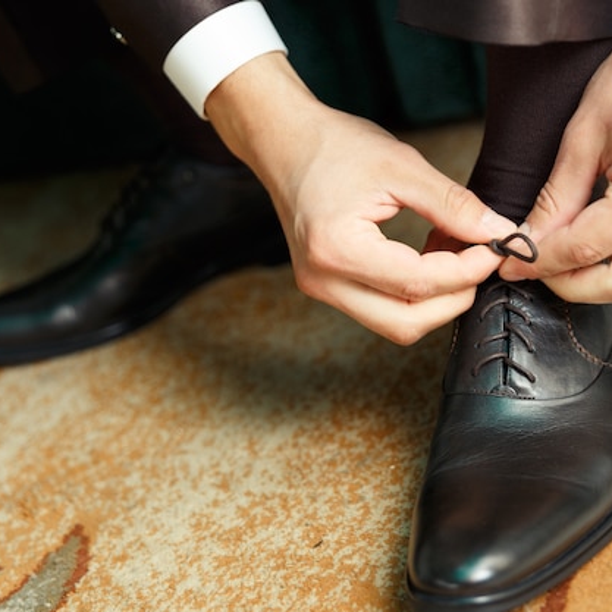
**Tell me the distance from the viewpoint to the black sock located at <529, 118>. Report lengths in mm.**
Depth: 669 millimetres.

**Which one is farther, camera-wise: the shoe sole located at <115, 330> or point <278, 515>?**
I'd go with the shoe sole located at <115, 330>.

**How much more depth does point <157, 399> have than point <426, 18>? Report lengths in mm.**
By about 206 millimetres.

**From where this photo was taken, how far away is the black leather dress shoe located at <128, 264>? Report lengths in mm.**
It's 915 millimetres away.

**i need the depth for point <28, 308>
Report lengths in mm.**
Point <28, 308> sits about 916 millimetres away.

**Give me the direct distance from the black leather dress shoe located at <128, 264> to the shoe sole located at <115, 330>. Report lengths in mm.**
approx 42 millimetres

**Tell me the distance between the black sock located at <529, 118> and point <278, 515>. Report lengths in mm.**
I get 222 millimetres.

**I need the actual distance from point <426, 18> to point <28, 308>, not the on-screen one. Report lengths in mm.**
~380 millimetres

